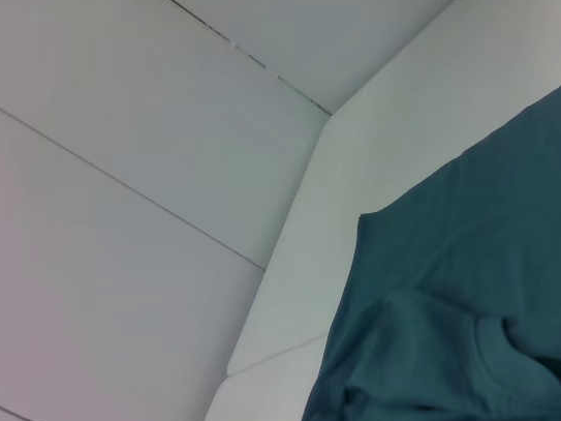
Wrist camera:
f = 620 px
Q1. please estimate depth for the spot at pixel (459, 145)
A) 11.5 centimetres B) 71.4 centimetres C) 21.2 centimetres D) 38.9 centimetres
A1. B

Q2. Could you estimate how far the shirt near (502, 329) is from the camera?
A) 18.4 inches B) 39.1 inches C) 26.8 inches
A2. A

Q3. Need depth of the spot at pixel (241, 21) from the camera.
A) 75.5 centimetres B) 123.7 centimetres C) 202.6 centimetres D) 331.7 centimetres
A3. B

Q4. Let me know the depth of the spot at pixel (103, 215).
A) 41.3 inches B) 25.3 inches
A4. A

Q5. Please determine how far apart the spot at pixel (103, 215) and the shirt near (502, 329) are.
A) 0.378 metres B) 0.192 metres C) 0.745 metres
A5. C

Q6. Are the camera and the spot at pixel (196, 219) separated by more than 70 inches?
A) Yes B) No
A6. B

